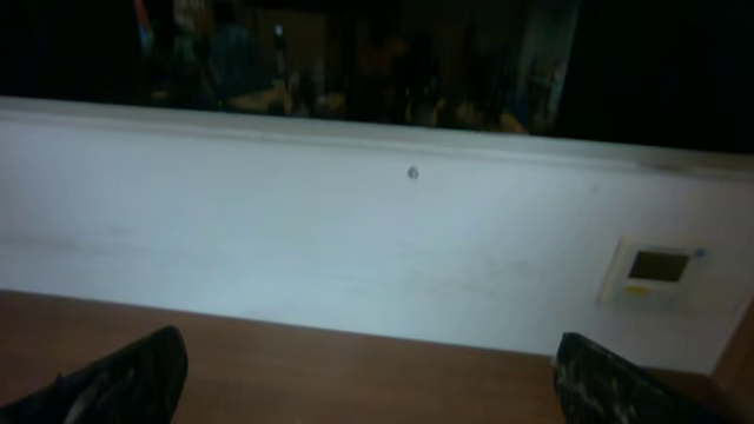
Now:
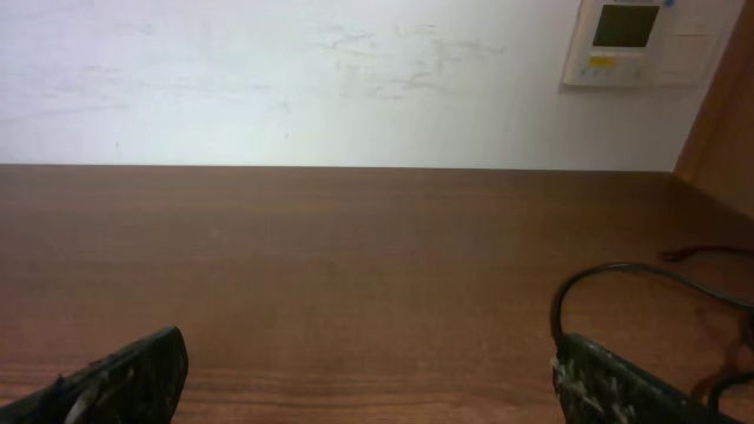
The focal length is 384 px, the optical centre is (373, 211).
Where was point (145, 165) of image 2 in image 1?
[241, 318]
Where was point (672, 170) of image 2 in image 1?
[709, 373]
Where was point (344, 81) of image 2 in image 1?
[408, 280]
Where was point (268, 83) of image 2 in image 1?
[346, 275]
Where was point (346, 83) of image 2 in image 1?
[410, 281]
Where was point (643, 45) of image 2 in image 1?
[676, 280]
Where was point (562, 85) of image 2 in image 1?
[599, 301]
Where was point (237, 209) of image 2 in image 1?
[313, 390]
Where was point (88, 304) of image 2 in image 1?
out of view
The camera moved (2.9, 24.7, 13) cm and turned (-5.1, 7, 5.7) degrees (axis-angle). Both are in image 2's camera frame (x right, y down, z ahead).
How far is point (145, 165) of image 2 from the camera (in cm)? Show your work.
In image 1: (241, 318)
Lens distortion: small
With the camera's turn undone = (241, 318) rotated by (5.1, -7, -5.7) degrees = (200, 301)
Parallax in y = 301 − 165 = 136 px
Pixels from centre = 301 − 211 = 90 px
Depth = (focal length × move down − pixels from centre × move ahead) ÷ parallax = (384 × 24.7 − 90 × 13) ÷ 136 = (9484.8 − 1170) ÷ 136 = 8314.8 ÷ 136 = 61.1 cm
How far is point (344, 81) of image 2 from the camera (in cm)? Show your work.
In image 1: (408, 280)
Lens distortion: small
With the camera's turn undone = (408, 280) rotated by (5.1, -7, -5.7) degrees = (366, 244)
Parallax in y = 244 − 81 = 163 px
Pixels from centre = 244 − 211 = 33 px
Depth = (focal length × move down − pixels from centre × move ahead) ÷ parallax = (384 × 24.7 − 33 × 13) ÷ 163 = (9484.8 − 429) ÷ 163 = 9055.8 ÷ 163 = 55.6 cm
